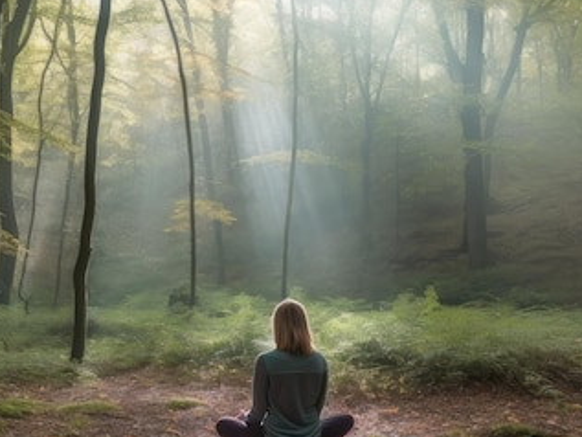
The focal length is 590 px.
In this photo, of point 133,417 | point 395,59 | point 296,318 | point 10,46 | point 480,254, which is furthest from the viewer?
point 395,59

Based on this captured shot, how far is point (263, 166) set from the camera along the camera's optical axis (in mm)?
30122

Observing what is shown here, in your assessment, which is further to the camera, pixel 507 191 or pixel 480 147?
pixel 507 191

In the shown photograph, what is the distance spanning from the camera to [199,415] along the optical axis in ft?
23.5

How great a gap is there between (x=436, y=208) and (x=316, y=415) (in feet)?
68.9

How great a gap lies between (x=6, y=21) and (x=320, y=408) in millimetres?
14847

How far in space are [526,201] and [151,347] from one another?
1747 cm

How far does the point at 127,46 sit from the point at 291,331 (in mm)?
23165

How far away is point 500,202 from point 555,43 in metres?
7.49

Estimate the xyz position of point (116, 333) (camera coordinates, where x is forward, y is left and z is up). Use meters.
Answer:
(14.38, 4.37, -2.89)

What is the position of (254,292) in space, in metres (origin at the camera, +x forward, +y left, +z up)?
(21.63, 1.38, -2.79)

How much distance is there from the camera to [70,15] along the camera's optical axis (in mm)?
17048

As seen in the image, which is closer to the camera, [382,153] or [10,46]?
[10,46]

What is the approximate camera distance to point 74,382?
368 inches

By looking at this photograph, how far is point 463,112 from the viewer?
1930 cm

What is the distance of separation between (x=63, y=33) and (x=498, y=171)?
65.5 ft

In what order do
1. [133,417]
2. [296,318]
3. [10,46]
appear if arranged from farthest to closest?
[10,46] → [133,417] → [296,318]

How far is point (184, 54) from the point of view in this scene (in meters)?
19.0

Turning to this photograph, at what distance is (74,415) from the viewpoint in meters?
6.43

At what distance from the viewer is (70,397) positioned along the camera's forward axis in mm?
8342

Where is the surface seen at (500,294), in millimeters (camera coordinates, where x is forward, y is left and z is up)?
(17075, -6011, -2231)

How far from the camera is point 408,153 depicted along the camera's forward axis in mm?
24222

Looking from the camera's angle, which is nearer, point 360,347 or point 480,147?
point 360,347
